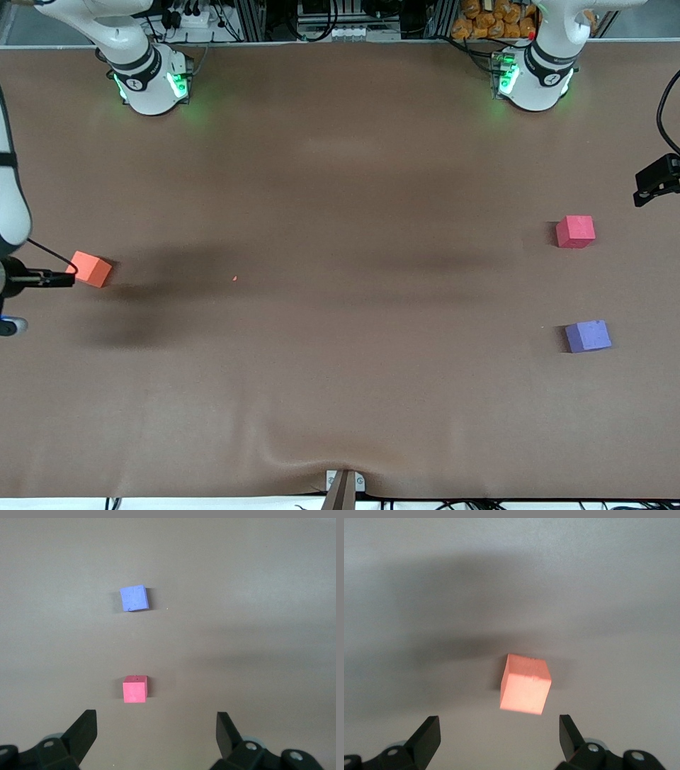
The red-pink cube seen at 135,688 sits 0.559m from the camera.
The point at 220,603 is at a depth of 0.579m.
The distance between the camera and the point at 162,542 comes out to 0.551m.
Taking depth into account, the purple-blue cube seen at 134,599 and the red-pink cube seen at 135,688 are 0.241m apart.
